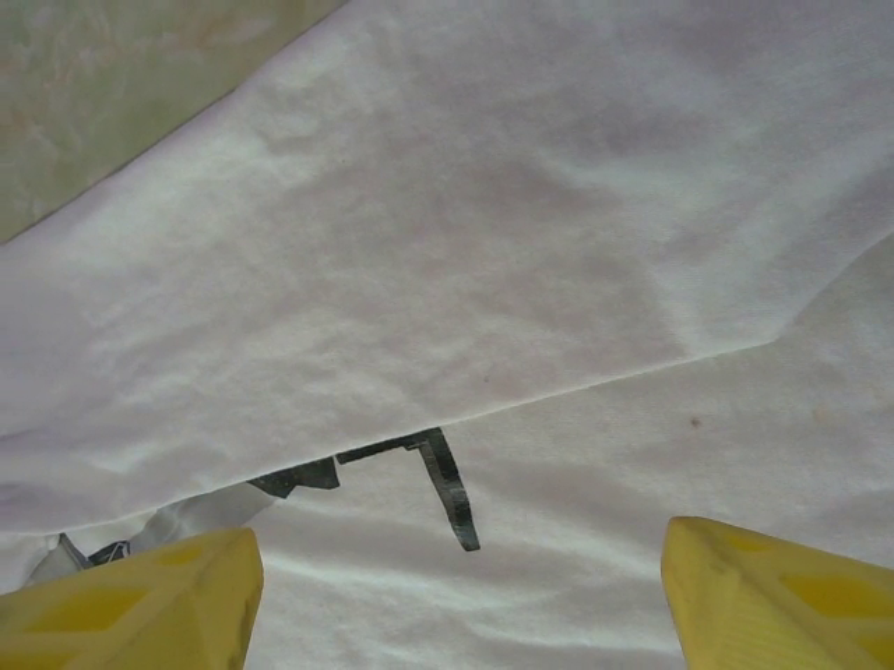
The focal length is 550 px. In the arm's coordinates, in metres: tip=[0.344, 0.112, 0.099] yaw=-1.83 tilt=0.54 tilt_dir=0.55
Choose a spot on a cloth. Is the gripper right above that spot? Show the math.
Cloth: at (464, 208)
Where the gripper would land: (567, 432)
Error right in the picture ≈ -0.032 m
Error up in the picture ≈ 0.071 m
Picture right, in the arm's axes = (cos(yaw), sin(yaw)) = (cos(-1.83), sin(-1.83)) = (-0.256, -0.967)
Picture up, in the arm's axes = (-sin(yaw), cos(yaw)) = (0.967, -0.256)
Move = error right × picture right + error up × picture up = -0.032 × (-0.256, -0.967) + 0.071 × (0.967, -0.256) = (0.077, 0.013) m
New position = tip + move = (0.344, 0.112) + (0.077, 0.013) = (0.421, 0.125) m
Length of the move = √(0.077² + 0.013²) = 0.078 m
Lined up (within 0.02 m)? 0.078 ≥ 0.02, so no
